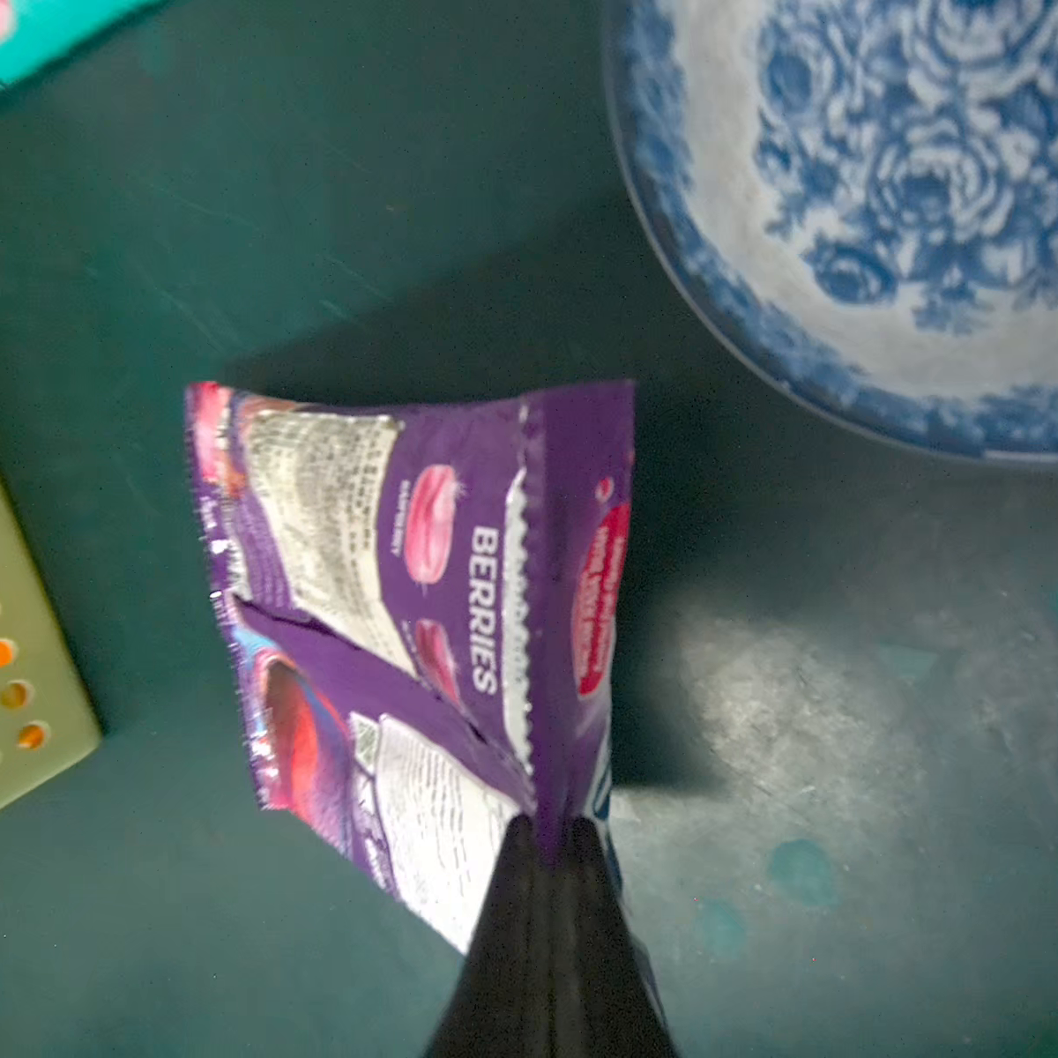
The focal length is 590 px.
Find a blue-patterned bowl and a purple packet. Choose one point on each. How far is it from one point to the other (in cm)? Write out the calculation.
Blue-patterned bowl: at (1010, 222), depth ≈ 11.2 cm
Purple packet: at (417, 538), depth ≈ 9.9 cm
Gap across the image ≈ 12.2 cm
Depth gap = 11.2 - 9.9 = 1.3 cm
Total distance = √(gap across the image² + depth gap²) = √(12.2² + 1.3²) = 12.3 cm
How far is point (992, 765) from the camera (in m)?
0.136
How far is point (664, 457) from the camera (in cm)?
14.7
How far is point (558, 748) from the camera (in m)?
0.084
